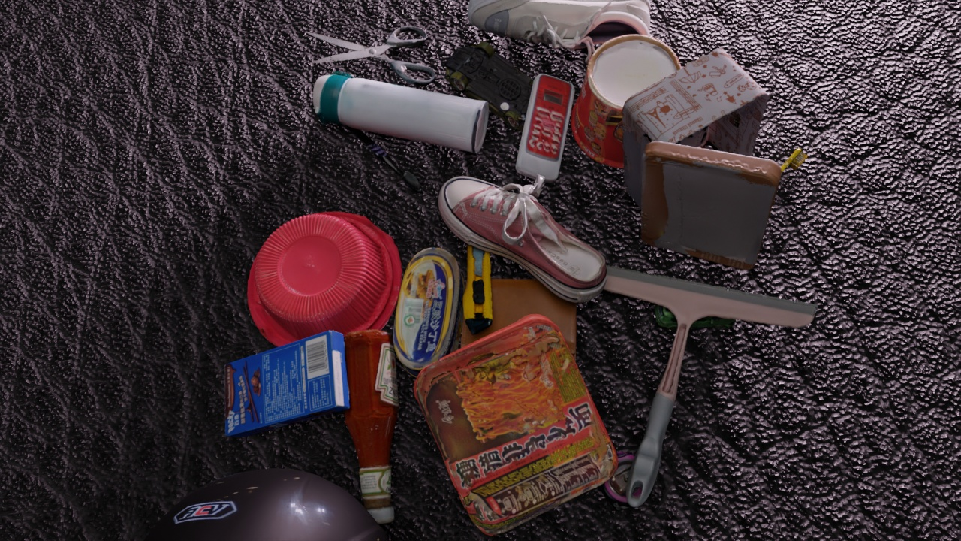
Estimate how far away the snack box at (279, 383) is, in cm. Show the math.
Opposite edges: (227, 398), (345, 369)
Physical size across the line of sight ≈ 13.6 cm
Size in the image = √((345 - 227)² + (398 - 369)²) = 122 px
Focal length ≈ 690 px
Distance = focal length · physical size / size in the image = 690 · 13.6 / 122 = 76.9 cm
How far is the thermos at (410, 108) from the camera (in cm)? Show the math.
Opposite edges: (312, 95), (486, 129)
Physical size across the line of sight ≈ 22.9 cm
Size in the image = √((486 - 312)² + (129 - 95)²) = 177 px
Distance = focal length · physical size / size in the image = 690 · 22.9 / 177 = 89.3 cm
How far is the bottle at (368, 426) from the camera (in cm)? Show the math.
Opposite edges: (376, 330), (376, 522)
Physical size across the line of sight ≈ 21.1 cm
Size in the image = 522 - 330 = 192 px
Distance = focal length · physical size / size in the image = 690 · 21.1 / 192 = 75.8 cm
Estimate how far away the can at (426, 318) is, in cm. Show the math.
Opposite edges: (432, 247), (416, 375)
Physical size across the line of sight ≈ 14.9 cm
Size in the image = √((432 - 416)² + (375 - 247)²) = 129 px
Distance = focal length · physical size / size in the image = 690 · 14.9 / 129 = 79.7 cm
